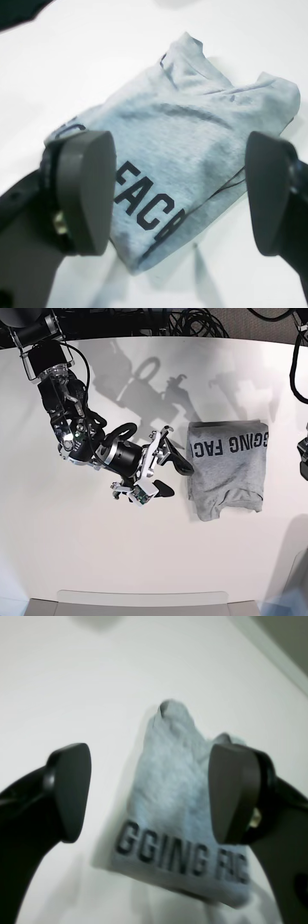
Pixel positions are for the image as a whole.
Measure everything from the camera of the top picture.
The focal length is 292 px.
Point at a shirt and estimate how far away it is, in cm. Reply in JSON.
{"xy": [186, 128], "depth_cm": 25.5}
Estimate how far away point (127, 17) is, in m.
0.429
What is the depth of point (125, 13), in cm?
43.5
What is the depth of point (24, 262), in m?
0.072
